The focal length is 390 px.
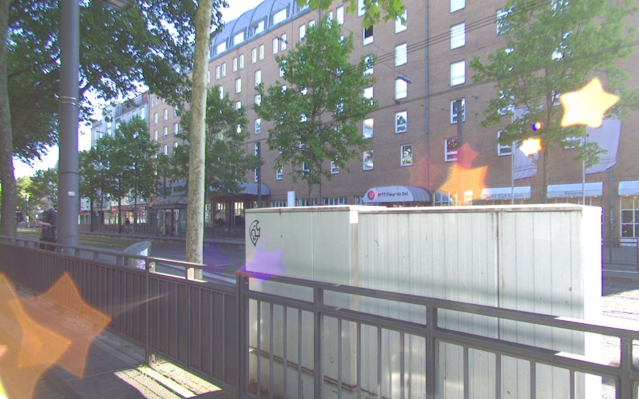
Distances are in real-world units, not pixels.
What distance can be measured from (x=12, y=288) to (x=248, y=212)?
24.7ft

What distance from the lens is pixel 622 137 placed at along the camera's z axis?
75.7 ft

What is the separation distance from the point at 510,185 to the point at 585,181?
13.8 feet

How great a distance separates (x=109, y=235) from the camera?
38327 millimetres

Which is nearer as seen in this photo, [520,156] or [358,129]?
[358,129]

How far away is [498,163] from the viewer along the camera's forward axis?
90.2 feet

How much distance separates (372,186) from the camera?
34.6 meters

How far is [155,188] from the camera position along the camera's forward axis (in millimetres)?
39545

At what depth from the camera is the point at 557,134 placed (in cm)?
1147

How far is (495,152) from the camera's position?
27713 millimetres

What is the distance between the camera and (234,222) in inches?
1804

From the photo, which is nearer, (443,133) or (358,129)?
(358,129)

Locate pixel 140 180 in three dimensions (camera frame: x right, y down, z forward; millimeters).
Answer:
(-16748, -1725, 36736)

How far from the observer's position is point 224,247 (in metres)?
22.5

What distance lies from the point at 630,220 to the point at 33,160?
52660 millimetres

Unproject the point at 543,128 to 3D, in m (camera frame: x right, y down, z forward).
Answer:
(7.01, -2.16, 12.49)

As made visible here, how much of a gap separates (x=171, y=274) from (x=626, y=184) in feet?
81.7

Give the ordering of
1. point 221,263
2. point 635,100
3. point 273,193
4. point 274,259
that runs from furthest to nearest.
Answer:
point 273,193 > point 274,259 > point 221,263 > point 635,100

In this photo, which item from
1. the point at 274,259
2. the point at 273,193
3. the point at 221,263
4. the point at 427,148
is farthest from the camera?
the point at 273,193

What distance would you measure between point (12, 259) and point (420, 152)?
92.5 feet

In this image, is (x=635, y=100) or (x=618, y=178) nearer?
(x=635, y=100)

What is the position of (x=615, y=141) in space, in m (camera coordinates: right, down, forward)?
(14.19, -2.70, 19.18)

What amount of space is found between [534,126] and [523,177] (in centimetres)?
1010
